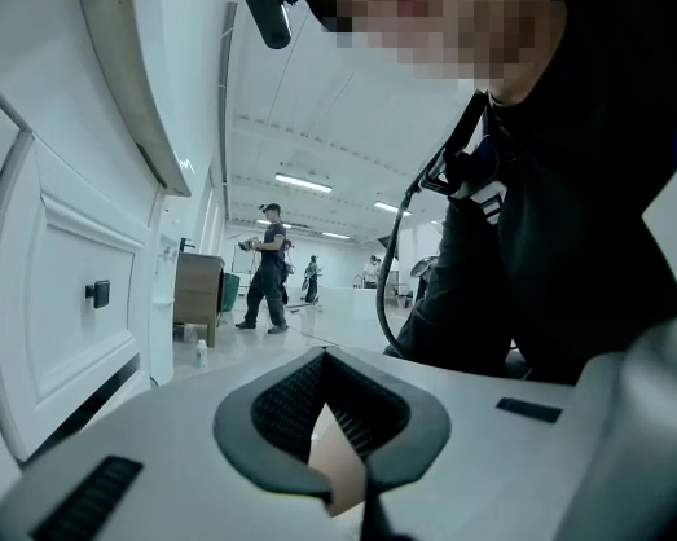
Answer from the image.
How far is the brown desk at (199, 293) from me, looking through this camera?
4.2 ft
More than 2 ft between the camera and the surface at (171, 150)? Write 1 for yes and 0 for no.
0
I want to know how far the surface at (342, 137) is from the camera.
9.0 ft
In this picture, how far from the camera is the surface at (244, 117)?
7.1 ft
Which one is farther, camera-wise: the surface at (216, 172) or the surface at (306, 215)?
the surface at (306, 215)
